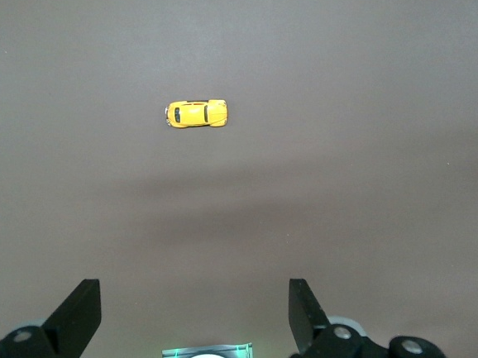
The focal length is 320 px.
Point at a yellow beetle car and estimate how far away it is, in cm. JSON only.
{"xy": [184, 113], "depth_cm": 57.1}
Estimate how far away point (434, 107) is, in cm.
57.8
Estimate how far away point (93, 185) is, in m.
0.608
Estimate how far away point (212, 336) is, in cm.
67.1
